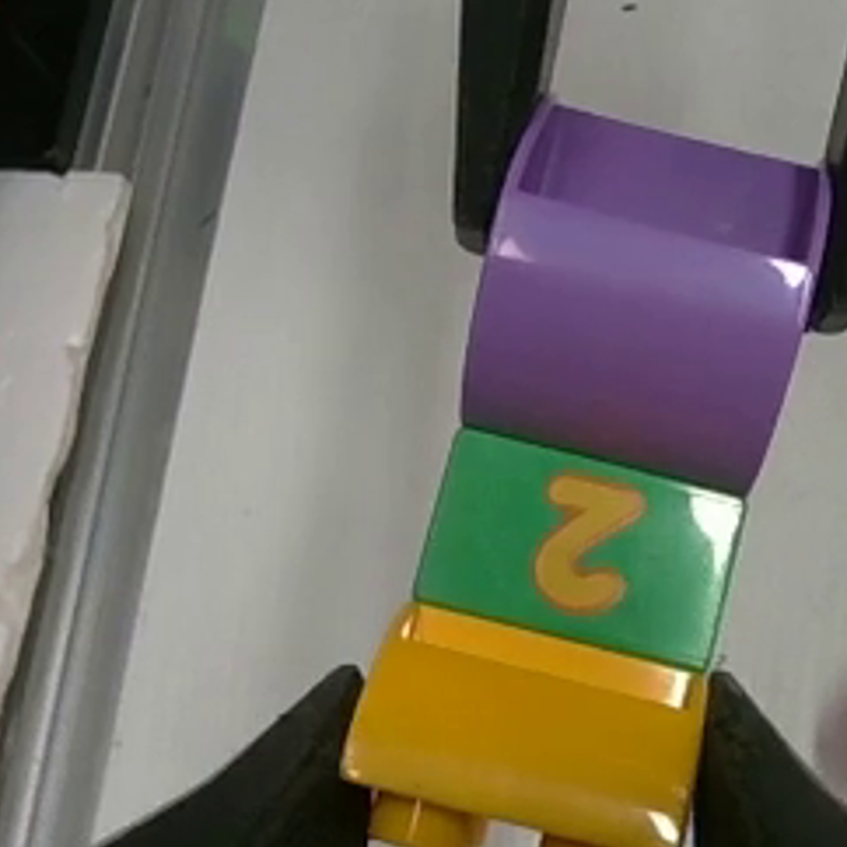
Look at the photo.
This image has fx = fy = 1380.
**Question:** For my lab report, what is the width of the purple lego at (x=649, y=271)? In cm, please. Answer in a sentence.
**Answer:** I'd put it at 3.1 cm.

